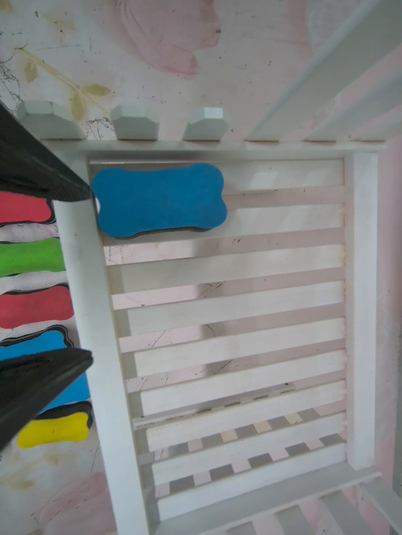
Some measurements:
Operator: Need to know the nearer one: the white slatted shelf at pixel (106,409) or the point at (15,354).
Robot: white slatted shelf at pixel (106,409)
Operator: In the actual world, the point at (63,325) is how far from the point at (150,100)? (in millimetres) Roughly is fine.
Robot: 280
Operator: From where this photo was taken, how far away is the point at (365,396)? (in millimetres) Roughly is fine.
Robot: 188
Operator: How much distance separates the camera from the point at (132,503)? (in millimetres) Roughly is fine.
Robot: 156
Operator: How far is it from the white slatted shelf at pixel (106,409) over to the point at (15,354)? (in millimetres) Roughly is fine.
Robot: 165
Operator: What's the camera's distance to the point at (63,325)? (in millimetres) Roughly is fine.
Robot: 271
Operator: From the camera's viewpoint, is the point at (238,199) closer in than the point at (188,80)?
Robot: Yep.
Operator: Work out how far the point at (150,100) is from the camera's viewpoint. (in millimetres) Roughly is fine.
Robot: 267
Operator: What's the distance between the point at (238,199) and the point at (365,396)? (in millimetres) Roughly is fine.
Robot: 195
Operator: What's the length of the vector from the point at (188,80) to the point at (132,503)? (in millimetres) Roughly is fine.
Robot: 407
